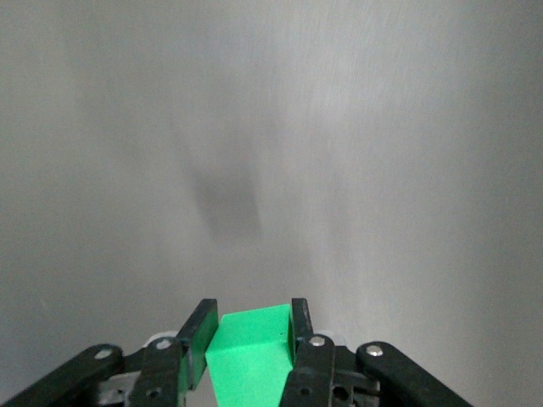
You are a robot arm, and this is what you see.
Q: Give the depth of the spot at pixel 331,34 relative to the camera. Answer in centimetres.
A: Approximately 21.5 centimetres
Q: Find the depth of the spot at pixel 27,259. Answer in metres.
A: Approximately 0.249 metres
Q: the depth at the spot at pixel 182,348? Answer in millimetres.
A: Approximately 116 millimetres
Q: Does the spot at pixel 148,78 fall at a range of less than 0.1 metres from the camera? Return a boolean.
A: False
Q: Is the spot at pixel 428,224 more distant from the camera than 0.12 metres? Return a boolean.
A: True
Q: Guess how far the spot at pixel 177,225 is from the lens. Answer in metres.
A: Approximately 0.240 metres
